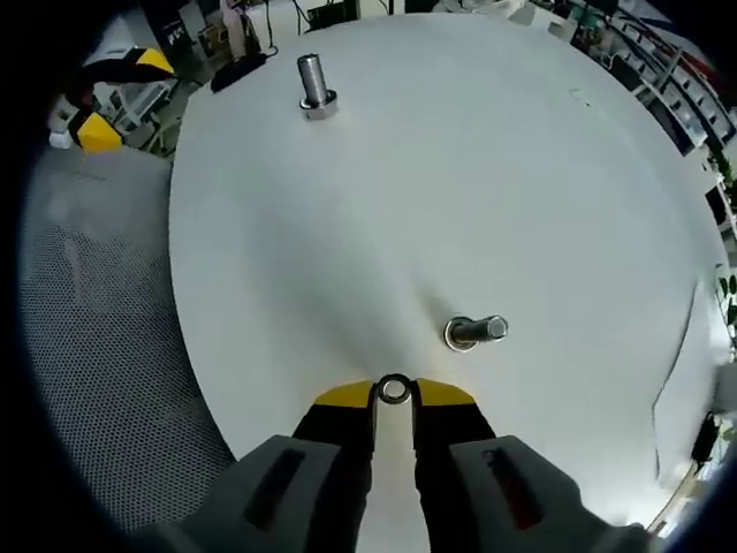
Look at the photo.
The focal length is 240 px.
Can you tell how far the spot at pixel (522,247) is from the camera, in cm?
Roughly 15.0 cm from the viewpoint.
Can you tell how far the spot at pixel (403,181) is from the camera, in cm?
Roughly 16.7 cm from the viewpoint.
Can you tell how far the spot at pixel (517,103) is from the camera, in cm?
Roughly 20.1 cm from the viewpoint.
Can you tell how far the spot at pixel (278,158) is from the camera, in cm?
Roughly 18.2 cm from the viewpoint.
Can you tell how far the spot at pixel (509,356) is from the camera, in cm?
Roughly 13.1 cm from the viewpoint.
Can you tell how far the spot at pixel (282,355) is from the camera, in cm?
Roughly 13.6 cm from the viewpoint.
